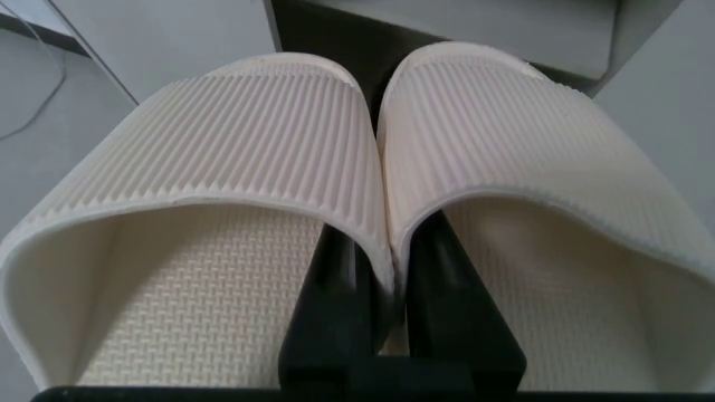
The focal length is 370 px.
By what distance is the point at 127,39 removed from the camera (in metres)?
0.40

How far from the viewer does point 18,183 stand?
925 mm

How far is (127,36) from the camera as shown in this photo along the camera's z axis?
393mm

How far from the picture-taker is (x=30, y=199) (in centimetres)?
90.0
